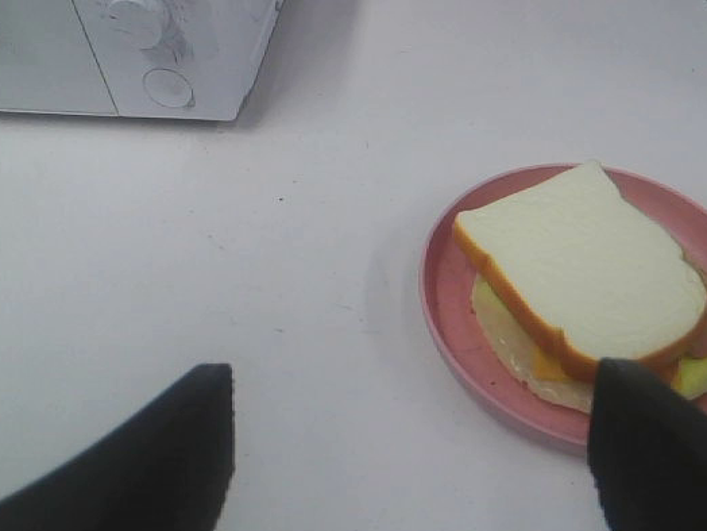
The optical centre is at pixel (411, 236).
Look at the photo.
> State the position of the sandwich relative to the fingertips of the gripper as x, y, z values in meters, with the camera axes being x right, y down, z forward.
(0.095, -0.005, 0.255)
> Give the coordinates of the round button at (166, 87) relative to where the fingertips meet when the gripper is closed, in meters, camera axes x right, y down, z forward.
(-0.182, -0.140, 0.383)
